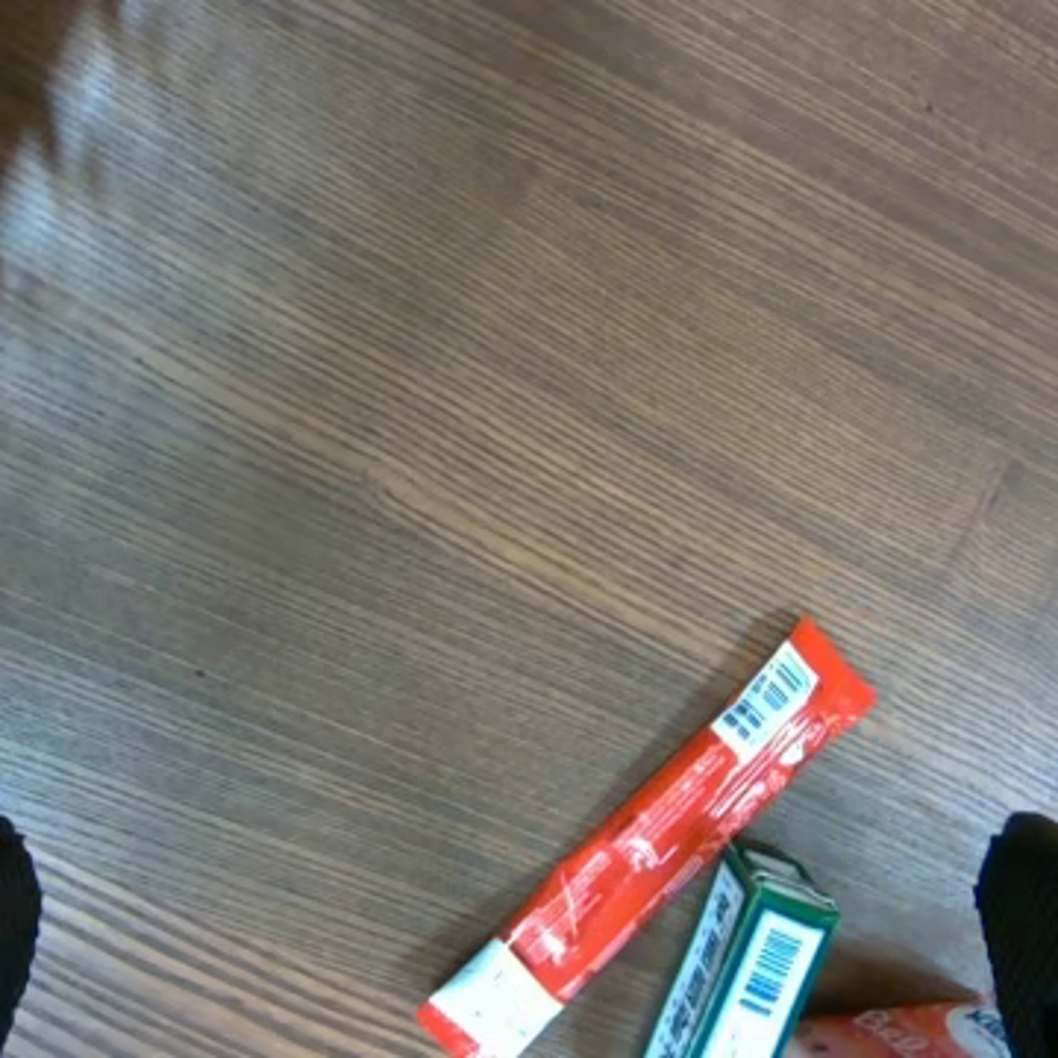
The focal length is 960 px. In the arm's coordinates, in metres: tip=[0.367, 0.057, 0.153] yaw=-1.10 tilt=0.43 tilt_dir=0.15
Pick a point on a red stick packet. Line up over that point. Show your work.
Red stick packet: pixel (489, 1012)
Spot straight below the gripper: (422, 624)
Offset right in the image ≈ 0.019 m
Offset up in the image ≈ -0.106 m
Image right, in the arm's axes = (cos(yaw), sin(yaw)) = (cos(-1.10), sin(-1.10)) = (0.454, -0.891)
Image up, in the arm's axes = (-sin(yaw), cos(yaw)) = (0.891, 0.454)
Move = offset right × image right + offset up × image up = 0.019 × (0.454, -0.891) + (-0.106) × (0.891, 0.454) = (-0.086, -0.065) m
Target = tip + move = (0.367, 0.057) + (-0.086, -0.065) = (0.281, -0.008) m
Length of the move = √((-0.086)² + (-0.065)²) = 0.108 m
Already lined up (within 0.02 m)? 0.108 ≥ 0.02, so no
